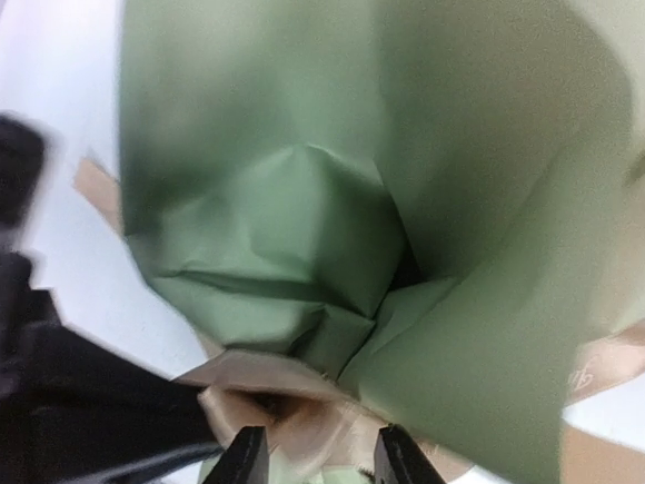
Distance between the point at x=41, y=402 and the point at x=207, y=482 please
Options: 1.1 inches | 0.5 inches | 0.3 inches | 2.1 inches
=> 2.1 inches
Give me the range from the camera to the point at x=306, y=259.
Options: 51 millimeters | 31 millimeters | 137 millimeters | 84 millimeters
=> 137 millimeters
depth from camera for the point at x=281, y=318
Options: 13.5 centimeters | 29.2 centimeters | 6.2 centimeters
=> 13.5 centimeters
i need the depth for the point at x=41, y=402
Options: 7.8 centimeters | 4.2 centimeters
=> 7.8 centimeters
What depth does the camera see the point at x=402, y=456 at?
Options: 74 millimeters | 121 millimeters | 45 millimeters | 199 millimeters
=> 74 millimeters
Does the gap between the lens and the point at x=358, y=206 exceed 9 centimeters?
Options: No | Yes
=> Yes
